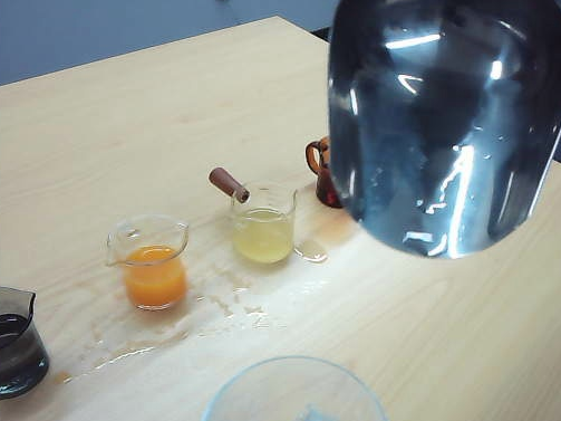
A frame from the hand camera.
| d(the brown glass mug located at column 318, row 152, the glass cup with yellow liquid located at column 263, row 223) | 13.4 cm |
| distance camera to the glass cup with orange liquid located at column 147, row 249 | 43.7 cm |
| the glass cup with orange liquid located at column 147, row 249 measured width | 6.0 cm |
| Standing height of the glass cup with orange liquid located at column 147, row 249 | 5.1 cm |
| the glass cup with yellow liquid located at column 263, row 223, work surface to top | 4.2 cm |
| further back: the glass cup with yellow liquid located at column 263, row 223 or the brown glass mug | the brown glass mug |
